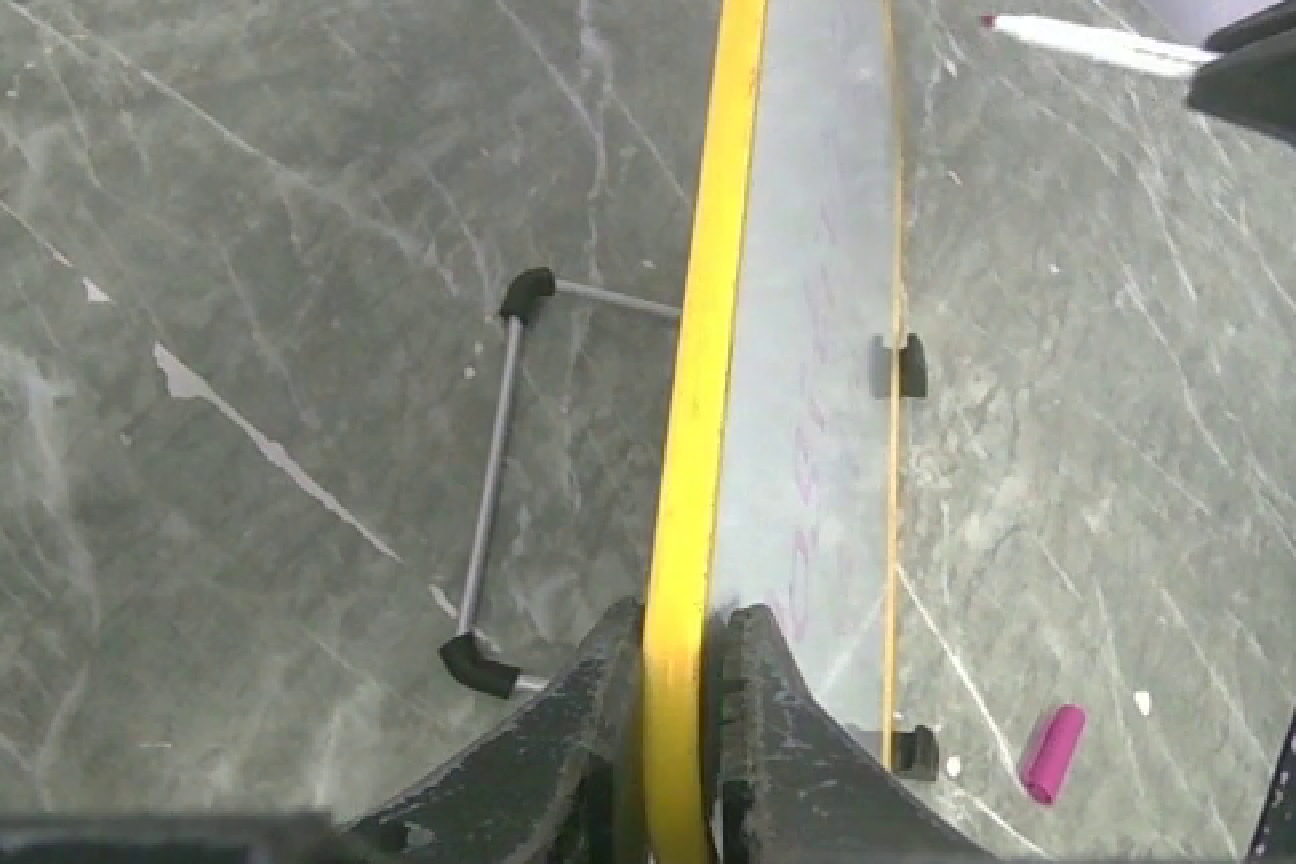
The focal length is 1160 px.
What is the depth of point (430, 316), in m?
0.40
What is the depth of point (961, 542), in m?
0.47
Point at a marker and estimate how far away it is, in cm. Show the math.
Position in the image: (1097, 36)
Endpoints: (991, 16), (1198, 68)
Size in pixels = √((1198 − 991)² + (68 − 16)²) = 213 px
Real size ≈ 6.0 cm
Distance from the camera = focal length × real size / size in pixels = 1160 × 6.0 / 213 = 32.7 cm
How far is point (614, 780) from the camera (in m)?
0.10
